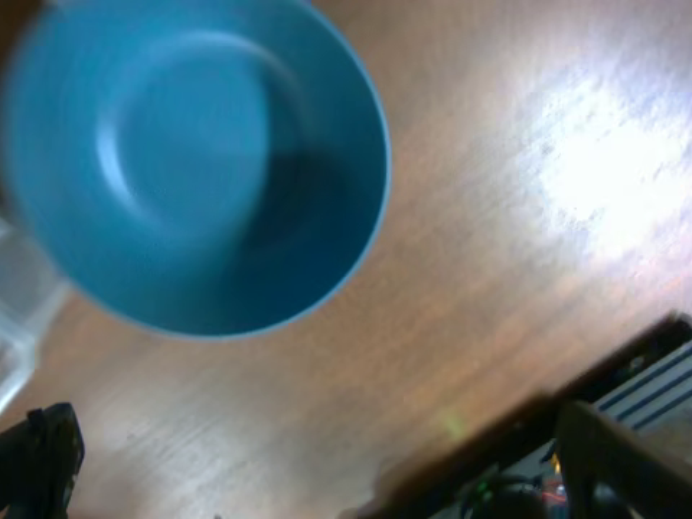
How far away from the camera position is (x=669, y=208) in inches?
12.83

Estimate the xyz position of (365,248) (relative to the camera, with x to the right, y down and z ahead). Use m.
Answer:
(0.009, -0.005, 0.233)

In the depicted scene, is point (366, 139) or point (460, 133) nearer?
point (366, 139)

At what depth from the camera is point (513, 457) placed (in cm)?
37.9

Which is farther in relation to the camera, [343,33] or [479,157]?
[479,157]

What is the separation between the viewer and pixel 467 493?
38.9cm

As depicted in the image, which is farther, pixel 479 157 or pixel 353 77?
pixel 479 157

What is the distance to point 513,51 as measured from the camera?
266 mm

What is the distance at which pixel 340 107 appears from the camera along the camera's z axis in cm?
24.7

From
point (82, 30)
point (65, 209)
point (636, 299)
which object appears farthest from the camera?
point (636, 299)

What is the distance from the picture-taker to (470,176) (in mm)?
294

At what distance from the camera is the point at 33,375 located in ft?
1.00

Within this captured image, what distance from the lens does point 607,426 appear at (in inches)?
3.27

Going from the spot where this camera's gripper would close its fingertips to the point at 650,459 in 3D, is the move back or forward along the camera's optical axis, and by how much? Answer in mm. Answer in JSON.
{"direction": "back", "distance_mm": 21}

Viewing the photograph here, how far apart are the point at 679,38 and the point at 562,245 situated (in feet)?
0.43

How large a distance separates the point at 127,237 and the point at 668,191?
33.9 cm

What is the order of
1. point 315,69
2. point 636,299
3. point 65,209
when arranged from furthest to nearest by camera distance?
1. point 636,299
2. point 315,69
3. point 65,209

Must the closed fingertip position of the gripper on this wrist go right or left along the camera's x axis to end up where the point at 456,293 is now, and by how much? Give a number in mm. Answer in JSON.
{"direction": "right", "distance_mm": 83}

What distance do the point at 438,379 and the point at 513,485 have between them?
10.2 cm

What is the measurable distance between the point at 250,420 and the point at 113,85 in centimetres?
24.8

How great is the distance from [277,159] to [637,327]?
29.7 cm

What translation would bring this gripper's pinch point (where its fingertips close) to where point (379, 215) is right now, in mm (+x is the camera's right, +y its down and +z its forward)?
(24, -56, 139)

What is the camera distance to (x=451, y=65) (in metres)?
0.26

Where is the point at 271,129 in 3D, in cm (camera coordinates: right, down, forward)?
(-4.2, -7.3, 26.0)

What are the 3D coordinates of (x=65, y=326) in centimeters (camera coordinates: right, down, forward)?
(-18.5, 4.4, 29.3)

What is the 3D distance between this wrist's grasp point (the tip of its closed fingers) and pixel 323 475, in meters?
0.33

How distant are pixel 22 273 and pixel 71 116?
0.12 meters
